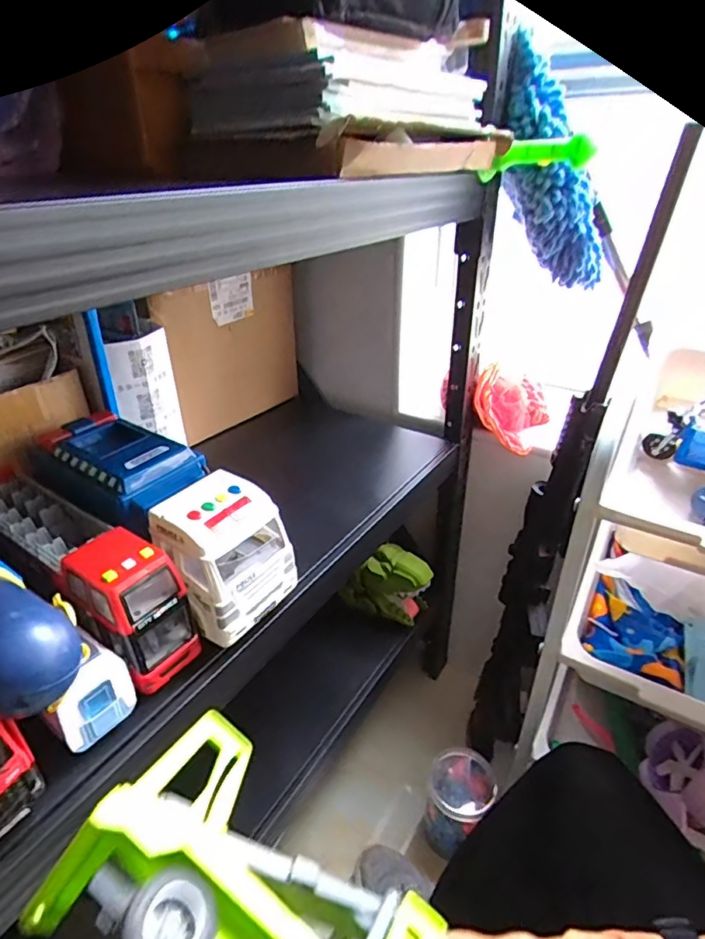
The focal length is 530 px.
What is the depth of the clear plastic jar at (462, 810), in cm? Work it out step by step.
Opposite edges: (488, 763), (426, 841)
Physical span ≈ 15.3 cm
Span in pixels = √((488 - 426)² + (841 - 763)²) = 100 px
Distance = focal length · physical span / span in pixels = 530 · 15.3 / 100 = 81.1 cm
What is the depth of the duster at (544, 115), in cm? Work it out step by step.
Opposite edges: (515, 25), (593, 288)
Physical span ≈ 33.5 cm
Span in pixels = √((593 - 515)² + (288 - 25)²) = 274 px
Distance = focal length · physical span / span in pixels = 530 · 33.5 / 274 = 64.8 cm
